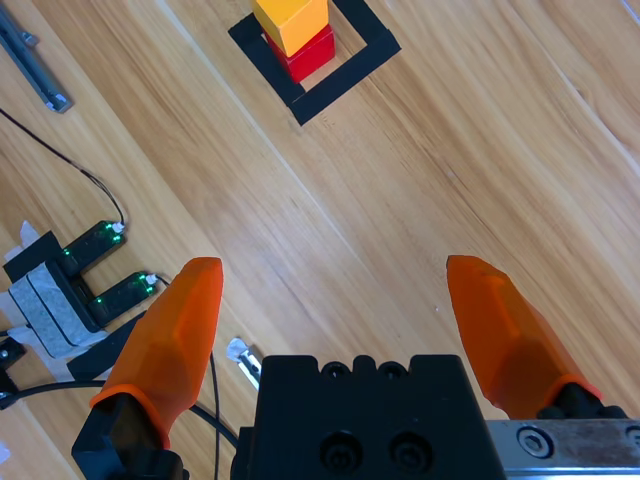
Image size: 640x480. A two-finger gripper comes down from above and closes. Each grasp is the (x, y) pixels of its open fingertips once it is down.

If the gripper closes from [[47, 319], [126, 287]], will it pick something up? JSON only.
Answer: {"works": false, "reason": "too_narrow"}

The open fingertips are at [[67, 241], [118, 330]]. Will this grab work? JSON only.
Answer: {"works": true}

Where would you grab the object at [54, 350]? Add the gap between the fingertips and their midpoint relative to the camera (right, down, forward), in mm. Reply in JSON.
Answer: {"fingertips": [[64, 241], [122, 327]], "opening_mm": 90, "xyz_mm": [-194, 31, 334]}

